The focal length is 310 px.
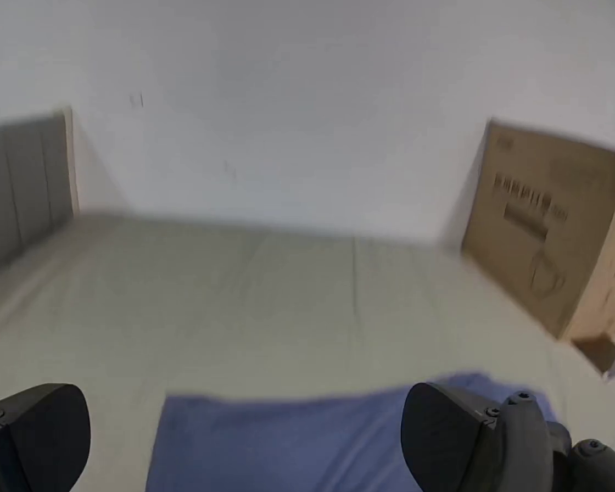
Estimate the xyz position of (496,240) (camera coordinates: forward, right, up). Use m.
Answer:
(0.980, 0.667, 0.016)

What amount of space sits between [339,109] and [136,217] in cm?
77.4

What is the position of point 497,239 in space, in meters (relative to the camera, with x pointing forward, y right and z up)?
(0.973, 0.667, 0.019)

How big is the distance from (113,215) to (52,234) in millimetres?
239

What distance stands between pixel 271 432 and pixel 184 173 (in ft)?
2.797

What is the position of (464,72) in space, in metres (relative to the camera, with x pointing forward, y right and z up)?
(0.911, 0.577, 0.588)

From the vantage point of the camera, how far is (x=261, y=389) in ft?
1.416

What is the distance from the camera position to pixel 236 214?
1.037 m

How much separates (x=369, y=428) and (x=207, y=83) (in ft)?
3.197

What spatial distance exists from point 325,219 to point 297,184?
15.9 centimetres

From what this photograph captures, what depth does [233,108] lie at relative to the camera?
2.929 feet

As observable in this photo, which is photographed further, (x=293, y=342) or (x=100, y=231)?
(x=100, y=231)

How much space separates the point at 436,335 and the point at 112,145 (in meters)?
1.107

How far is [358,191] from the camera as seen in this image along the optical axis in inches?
41.27

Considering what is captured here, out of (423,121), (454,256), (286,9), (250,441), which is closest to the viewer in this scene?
(250,441)

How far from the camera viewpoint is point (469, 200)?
1114 mm

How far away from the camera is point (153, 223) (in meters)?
0.922

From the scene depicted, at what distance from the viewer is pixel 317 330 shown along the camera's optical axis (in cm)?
58.4

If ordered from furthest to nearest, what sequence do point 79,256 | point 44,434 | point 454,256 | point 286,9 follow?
point 454,256 > point 286,9 > point 79,256 > point 44,434

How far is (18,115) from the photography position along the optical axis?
29.68 inches

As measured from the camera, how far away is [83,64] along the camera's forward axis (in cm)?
74.2

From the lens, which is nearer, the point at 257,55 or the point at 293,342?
the point at 293,342

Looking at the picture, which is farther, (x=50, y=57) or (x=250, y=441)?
(x=50, y=57)
